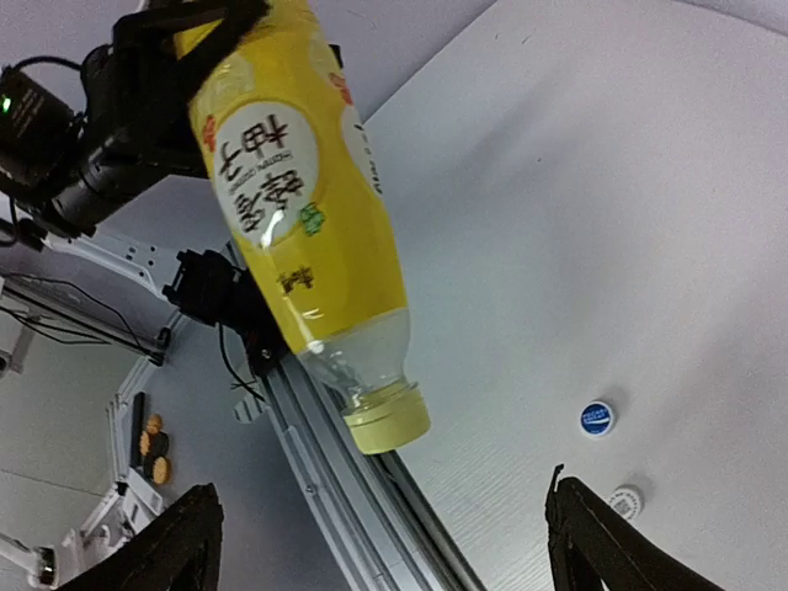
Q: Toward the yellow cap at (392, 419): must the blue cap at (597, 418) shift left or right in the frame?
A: left
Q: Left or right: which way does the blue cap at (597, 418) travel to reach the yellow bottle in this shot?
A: left
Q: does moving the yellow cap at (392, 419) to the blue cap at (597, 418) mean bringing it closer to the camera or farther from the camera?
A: farther
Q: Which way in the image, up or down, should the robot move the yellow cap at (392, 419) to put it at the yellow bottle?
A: up
